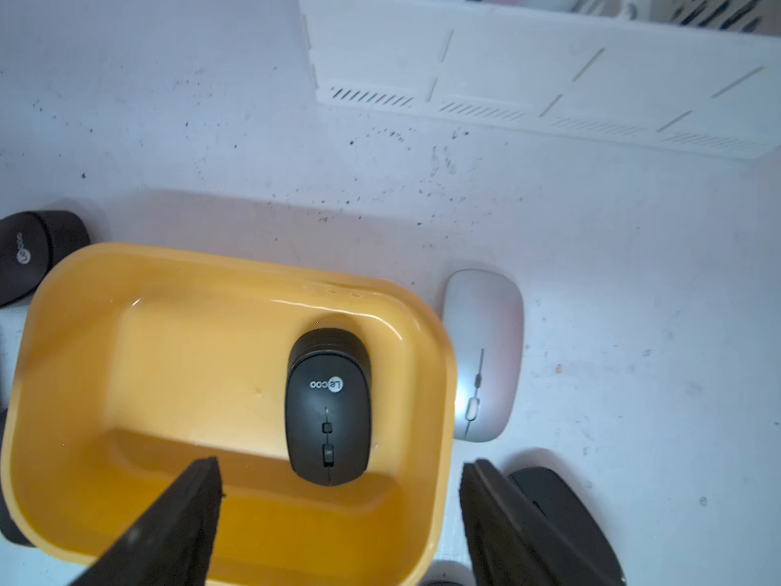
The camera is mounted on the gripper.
Q1. Would the hand remain short of the storage box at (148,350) following a 7.9 cm forward move along its axis?
A1. yes

Q2. Relative to the gripper, how far over to the left or right is the storage box? Roughly is fine.
A2. left: 15 cm

Q3. Advance the TCP 26 cm along its approach direction: would it remain short of the pale mouse?
A3. no

Q4. What direction, left or right, puts the gripper in line with the pale mouse?
A4. right

